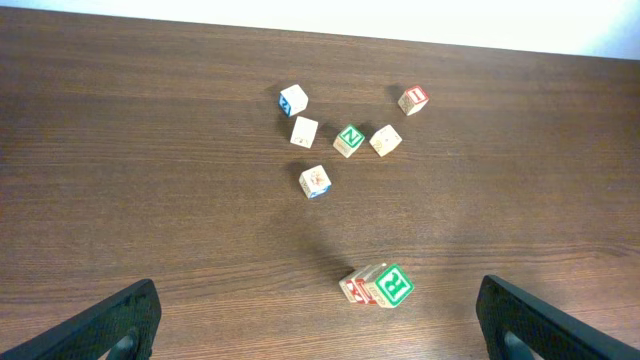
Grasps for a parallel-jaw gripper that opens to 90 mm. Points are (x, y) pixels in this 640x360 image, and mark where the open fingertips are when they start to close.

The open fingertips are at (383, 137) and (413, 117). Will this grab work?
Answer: No

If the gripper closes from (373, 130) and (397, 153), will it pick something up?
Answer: Yes

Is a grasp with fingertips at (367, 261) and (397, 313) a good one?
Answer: Yes

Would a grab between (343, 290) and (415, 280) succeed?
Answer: Yes

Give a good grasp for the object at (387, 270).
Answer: [[363, 264], [397, 309]]

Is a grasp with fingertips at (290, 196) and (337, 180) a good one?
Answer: Yes

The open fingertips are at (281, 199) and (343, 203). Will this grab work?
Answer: No

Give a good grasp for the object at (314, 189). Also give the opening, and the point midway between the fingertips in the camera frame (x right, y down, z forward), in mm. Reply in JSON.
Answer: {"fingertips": [[283, 179], [343, 187]], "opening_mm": 85, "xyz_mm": [-10, 4, 450]}

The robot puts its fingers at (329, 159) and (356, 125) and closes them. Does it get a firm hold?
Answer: Yes

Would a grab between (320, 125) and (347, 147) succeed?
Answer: No

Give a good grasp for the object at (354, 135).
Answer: [[334, 133], [360, 156]]

